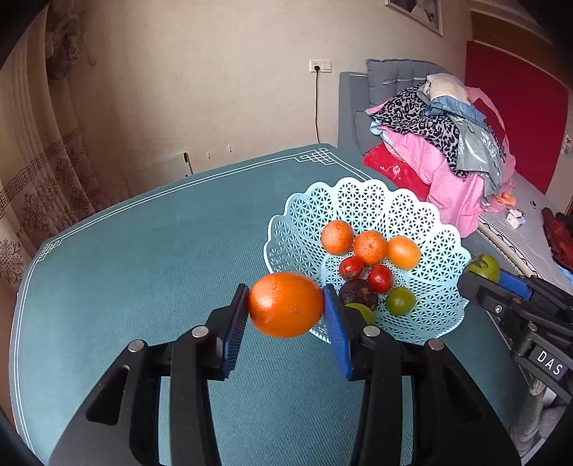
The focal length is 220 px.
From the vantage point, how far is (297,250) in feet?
0.77

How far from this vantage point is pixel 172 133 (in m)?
1.06

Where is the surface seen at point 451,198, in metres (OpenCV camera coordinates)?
(0.860, -0.192, 0.885)

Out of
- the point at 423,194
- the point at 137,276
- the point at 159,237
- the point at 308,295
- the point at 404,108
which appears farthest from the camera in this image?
the point at 404,108

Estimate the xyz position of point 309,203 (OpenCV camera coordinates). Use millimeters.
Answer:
(30, -38, 258)

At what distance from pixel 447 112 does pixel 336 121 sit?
2.838 feet

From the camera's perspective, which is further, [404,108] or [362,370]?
[404,108]

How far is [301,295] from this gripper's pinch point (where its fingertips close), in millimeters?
26

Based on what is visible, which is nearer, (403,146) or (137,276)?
(137,276)

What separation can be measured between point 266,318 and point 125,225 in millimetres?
347

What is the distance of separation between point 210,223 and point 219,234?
3.0 centimetres

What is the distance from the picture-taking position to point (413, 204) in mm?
245

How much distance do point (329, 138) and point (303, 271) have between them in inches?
62.65

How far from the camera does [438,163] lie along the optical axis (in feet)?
2.96

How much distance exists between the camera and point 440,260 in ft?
0.67

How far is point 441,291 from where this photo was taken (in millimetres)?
180

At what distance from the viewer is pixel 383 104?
4.011ft

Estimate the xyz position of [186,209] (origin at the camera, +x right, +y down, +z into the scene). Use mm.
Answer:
(-160, -43, 336)

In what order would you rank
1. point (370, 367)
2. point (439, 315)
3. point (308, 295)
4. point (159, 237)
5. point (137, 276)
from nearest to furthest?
point (370, 367) < point (308, 295) < point (439, 315) < point (137, 276) < point (159, 237)

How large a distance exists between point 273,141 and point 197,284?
1.35m

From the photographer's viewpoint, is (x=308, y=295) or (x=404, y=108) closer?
(x=308, y=295)

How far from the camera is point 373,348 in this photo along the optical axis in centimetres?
6.8

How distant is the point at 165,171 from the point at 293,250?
1255mm

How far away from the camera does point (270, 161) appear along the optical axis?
43.9 centimetres

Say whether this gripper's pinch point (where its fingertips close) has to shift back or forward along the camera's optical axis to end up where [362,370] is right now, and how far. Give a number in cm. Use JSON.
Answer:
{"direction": "back", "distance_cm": 6.8}

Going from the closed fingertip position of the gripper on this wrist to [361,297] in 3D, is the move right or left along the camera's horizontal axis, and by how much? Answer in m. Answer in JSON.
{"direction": "right", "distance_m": 0.069}

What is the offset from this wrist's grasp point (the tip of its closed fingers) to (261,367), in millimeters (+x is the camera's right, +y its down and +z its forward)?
(-20, 83, 41)
